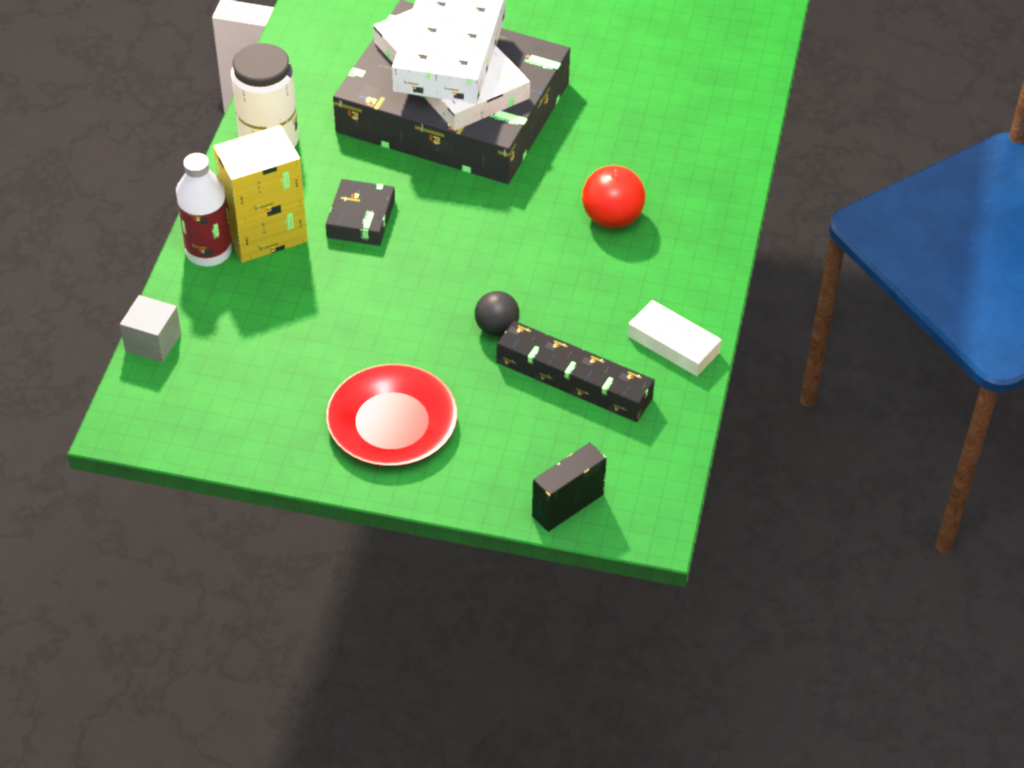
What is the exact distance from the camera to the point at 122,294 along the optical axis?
3.947 meters

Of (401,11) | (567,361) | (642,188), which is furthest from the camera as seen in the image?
(401,11)

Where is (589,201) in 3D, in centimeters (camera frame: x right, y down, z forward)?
(10.0, -23.6, 272.4)

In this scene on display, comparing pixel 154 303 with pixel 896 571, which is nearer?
pixel 154 303

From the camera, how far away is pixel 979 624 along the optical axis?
3.494m

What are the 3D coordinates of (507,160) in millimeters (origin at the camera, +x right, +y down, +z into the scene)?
(-6, -296, 2781)

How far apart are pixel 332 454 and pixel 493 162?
19.91 inches

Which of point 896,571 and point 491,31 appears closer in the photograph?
point 491,31

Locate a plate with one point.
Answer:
(391, 414)

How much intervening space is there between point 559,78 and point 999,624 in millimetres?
1262

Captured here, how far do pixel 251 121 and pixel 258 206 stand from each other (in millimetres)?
181

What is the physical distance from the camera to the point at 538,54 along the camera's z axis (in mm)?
2883

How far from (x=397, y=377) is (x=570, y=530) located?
0.304 m

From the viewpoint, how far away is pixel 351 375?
2.598 meters

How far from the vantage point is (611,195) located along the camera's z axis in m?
2.708

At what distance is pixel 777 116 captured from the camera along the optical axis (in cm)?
290.7

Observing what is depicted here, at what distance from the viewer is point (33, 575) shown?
3.536 meters

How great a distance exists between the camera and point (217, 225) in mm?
2666
